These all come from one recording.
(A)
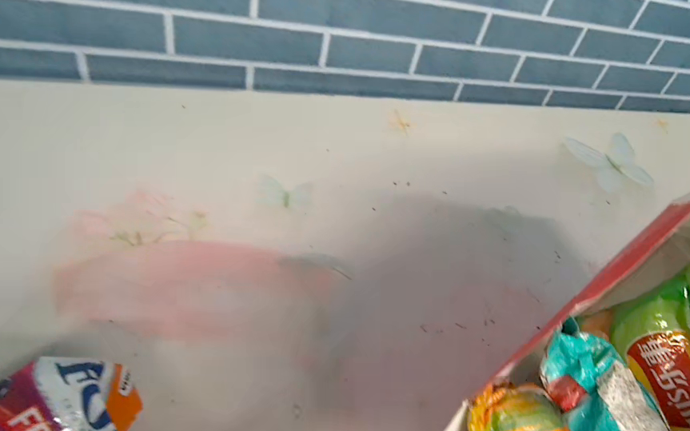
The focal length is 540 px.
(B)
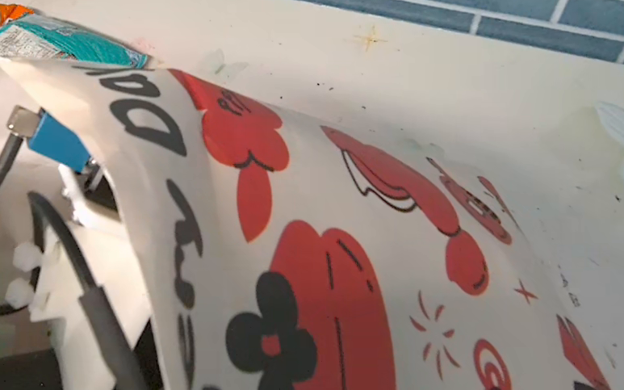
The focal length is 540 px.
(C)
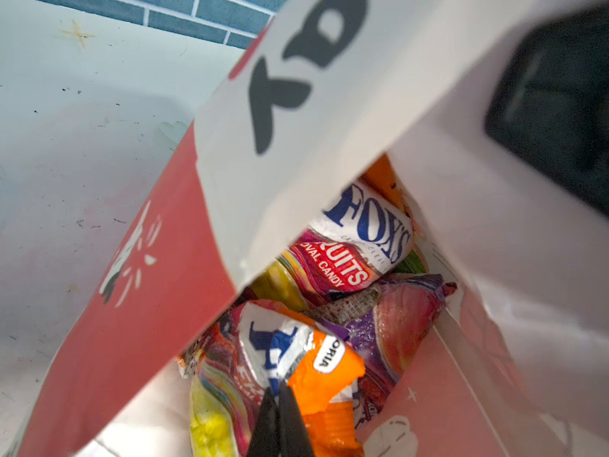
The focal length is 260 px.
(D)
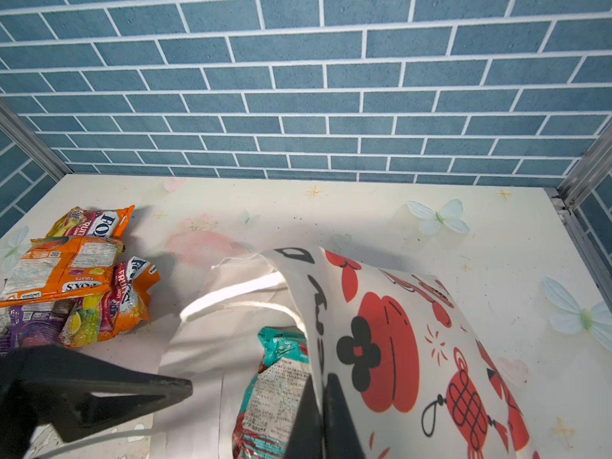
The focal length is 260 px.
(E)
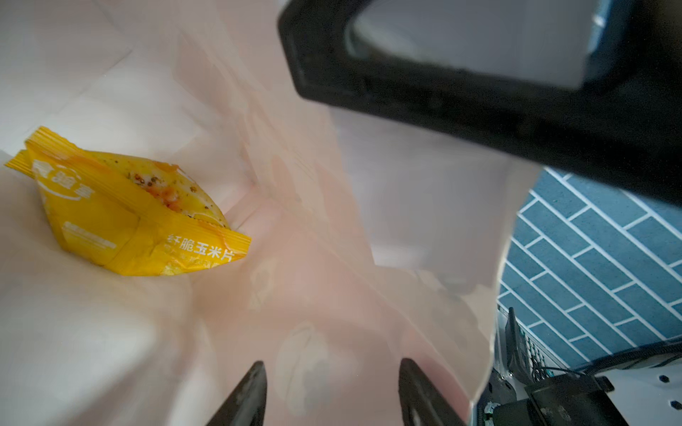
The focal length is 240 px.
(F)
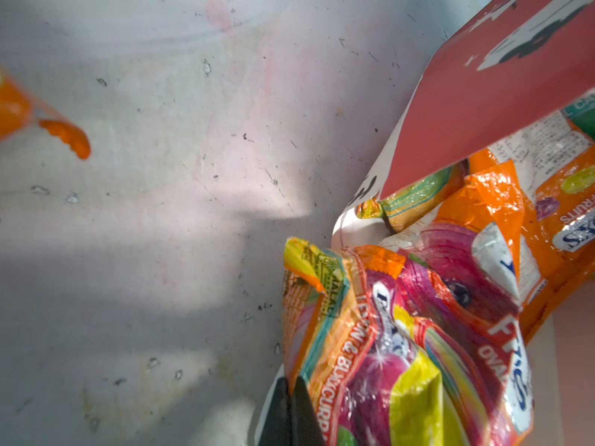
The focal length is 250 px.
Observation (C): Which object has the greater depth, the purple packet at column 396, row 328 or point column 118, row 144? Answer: Farther: point column 118, row 144
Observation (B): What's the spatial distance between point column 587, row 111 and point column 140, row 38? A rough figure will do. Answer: That's roughly 0.41 metres.
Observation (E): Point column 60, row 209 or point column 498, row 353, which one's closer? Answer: It looks like point column 60, row 209 is nearer.
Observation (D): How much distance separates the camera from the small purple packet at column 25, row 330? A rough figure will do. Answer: It's 0.38 metres away.
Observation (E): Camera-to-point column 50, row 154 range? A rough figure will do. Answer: Maybe 0.14 metres.
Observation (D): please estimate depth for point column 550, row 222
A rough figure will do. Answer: Looks like 0.44 metres.
